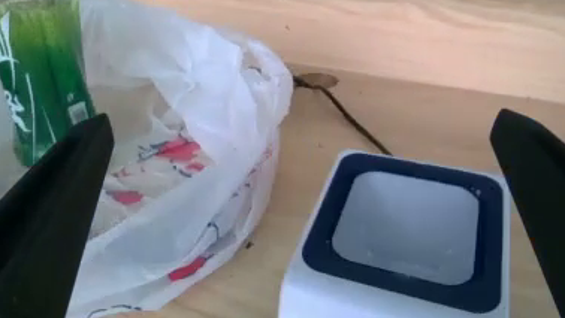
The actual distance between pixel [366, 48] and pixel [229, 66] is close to 7.8 in.
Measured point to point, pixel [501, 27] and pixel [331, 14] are 7.3 in apart.
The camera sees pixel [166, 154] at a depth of 17.3 in.
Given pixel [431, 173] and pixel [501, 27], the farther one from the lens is pixel [501, 27].
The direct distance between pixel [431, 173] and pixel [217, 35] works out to 10.7 in.
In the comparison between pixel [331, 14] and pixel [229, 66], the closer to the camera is pixel [229, 66].
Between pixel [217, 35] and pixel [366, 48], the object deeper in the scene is pixel [366, 48].
